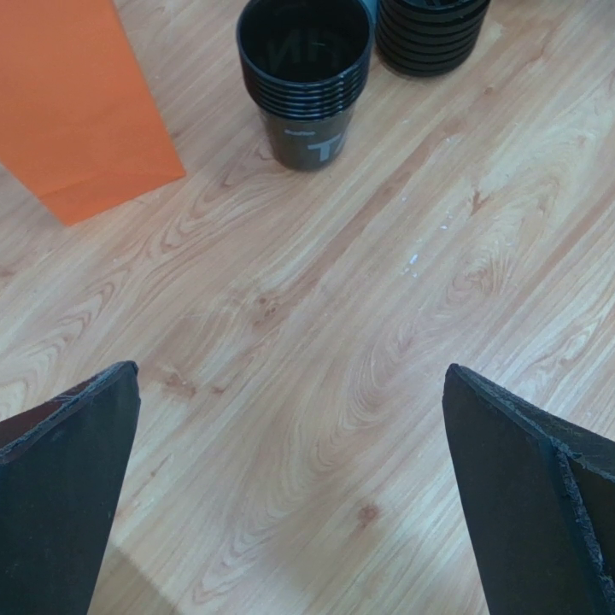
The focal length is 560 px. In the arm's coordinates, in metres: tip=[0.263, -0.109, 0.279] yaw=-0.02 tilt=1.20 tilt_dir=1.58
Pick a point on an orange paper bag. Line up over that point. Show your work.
Orange paper bag: at (33, 89)
Spot straight below the gripper: (318, 456)
Error right in the image ≈ -0.166 m
Error up in the image ≈ 0.203 m
Image right, in the arm's axes = (cos(yaw), sin(yaw)) = (cos(-0.02), sin(-0.02)) = (1.000, -0.020)
Image up, in the arm's axes = (-sin(yaw), cos(yaw)) = (0.020, 1.000)
Move = error right × image right + error up × image up = -0.166 × (1.000, -0.020) + 0.203 × (0.020, 1.000) = (-0.162, 0.206) m
New position = tip + move = (0.263, -0.109) + (-0.162, 0.206) = (0.101, 0.097) m
Distance to move = √((-0.162)² + 0.206²) = 0.262 m
Lined up to begin with (within 0.02 m)? 0.262 ≥ 0.02, so no
